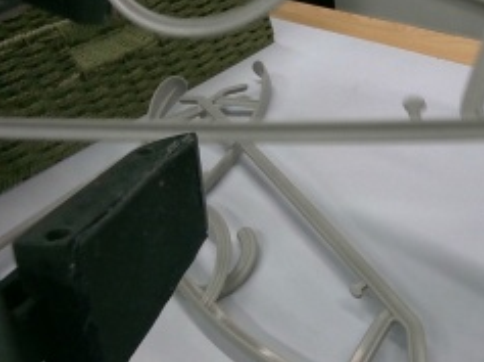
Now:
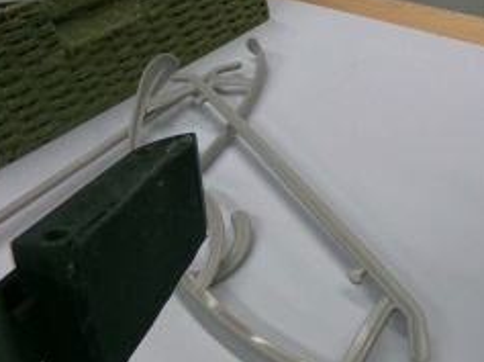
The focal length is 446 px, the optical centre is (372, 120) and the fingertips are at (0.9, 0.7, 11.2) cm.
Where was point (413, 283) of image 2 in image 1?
[412, 295]
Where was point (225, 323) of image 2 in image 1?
[232, 336]
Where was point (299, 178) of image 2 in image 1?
[302, 196]
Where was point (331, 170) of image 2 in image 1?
[334, 188]
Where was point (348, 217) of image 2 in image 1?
[349, 233]
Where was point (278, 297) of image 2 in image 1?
[283, 310]
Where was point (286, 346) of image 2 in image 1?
[292, 358]
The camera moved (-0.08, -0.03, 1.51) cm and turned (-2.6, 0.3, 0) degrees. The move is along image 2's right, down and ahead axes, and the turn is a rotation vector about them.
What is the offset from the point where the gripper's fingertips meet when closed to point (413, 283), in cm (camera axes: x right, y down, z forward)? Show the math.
In image 1: (412, 295)
Lens distortion: small, but there's too little parallax to triangulate reliably
Depth by eye ≈ 26.6 cm
Right of the camera = (x - centre x) * depth / focal length = (413 - 372) * 26.6 / 446 = 2.4 cm
Down from the camera = (y - centre y) * depth / focal length = (283 - 120) * 26.6 / 446 = 9.7 cm
Offset = (right, down, depth) - fingertips = (2.4, 9.7, 26.6) - (0.9, 0.7, 11.2) = (1.5, 9.0, 15.4) cm
Would the fingertips close on that exact spot? no
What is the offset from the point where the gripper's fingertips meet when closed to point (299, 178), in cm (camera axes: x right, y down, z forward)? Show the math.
In image 1: (302, 196)
Lens distortion: small
With the camera's turn undone = (302, 196) rotated by (2.6, -0.3, 0) degrees = (300, 175)
Disparity in y = 175 - 178 = -3 px, too small to triangulate
Depth by eye ≈ 33.1 cm
Right of the camera = (x - centre x) * depth / focal length = (299 - 372) * 33.1 / 446 = -5.4 cm
Down from the camera = (y - centre y) * depth / focal length = (178 - 120) * 33.1 / 446 = 4.3 cm
Offset = (right, down, depth) - fingertips = (-5.4, 4.3, 33.1) - (0.9, 0.7, 11.2) = (-6.3, 3.6, 21.9) cm
Would the fingertips close on that exact spot? no
